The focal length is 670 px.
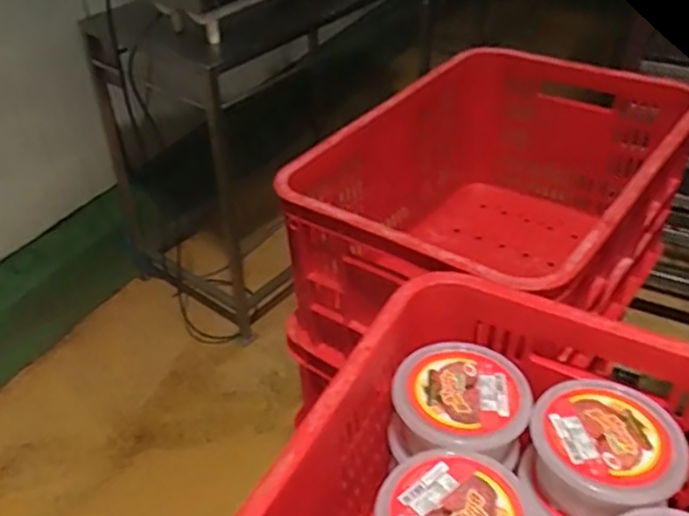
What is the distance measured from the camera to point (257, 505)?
0.445m

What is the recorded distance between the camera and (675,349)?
555 millimetres

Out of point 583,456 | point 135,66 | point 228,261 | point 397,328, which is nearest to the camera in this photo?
point 583,456

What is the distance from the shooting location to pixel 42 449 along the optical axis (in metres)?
1.685

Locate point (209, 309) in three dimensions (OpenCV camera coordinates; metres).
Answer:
(-0.436, 0.166, 2.132)

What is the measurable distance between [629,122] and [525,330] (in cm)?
55.6

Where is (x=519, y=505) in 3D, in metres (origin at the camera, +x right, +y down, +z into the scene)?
(0.131, 0.186, 0.508)

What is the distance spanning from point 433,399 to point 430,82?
577 mm

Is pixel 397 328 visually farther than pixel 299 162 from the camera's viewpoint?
No

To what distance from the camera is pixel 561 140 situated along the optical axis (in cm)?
111.6

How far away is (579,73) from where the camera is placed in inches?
40.28

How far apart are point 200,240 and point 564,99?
4.215 feet

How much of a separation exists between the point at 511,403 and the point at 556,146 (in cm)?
65.8

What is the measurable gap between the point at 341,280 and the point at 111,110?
4.398 feet

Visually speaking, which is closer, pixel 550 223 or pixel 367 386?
pixel 367 386

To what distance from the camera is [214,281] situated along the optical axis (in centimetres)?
216.7

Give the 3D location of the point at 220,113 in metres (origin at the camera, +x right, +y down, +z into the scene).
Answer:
(-0.306, -0.357, 1.624)

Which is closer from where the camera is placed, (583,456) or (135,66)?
(583,456)

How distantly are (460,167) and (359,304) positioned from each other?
0.425 meters

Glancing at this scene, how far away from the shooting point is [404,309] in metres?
0.607

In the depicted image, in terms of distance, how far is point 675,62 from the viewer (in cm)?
155.8

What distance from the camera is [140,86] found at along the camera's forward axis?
168.5 centimetres

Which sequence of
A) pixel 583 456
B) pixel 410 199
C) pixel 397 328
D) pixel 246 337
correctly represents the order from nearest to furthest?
pixel 583 456 < pixel 397 328 < pixel 410 199 < pixel 246 337
